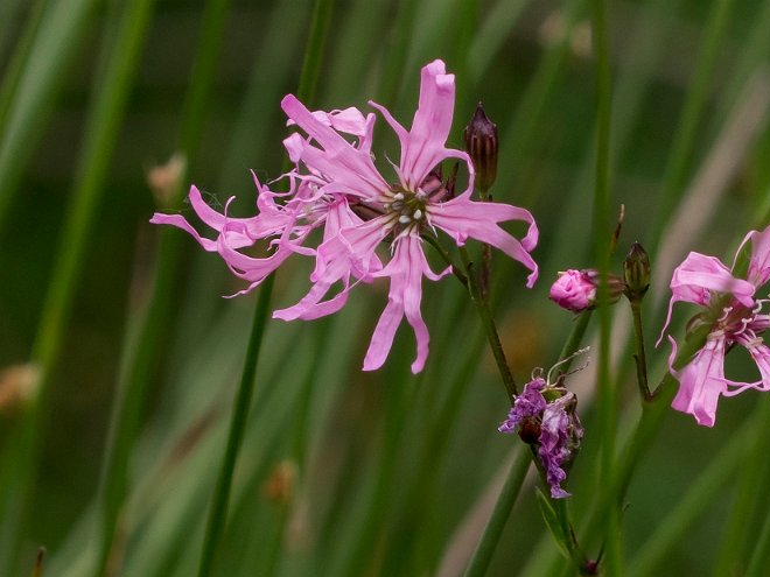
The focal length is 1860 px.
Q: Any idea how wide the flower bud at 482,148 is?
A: 0.5 cm
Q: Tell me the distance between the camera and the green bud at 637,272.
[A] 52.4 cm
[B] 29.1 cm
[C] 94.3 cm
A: [B] 29.1 cm
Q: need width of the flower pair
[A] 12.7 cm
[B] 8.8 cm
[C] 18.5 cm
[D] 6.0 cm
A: [D] 6.0 cm
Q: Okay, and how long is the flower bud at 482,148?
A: 1.4 cm
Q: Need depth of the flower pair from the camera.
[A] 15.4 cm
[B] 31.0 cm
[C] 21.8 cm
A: [B] 31.0 cm
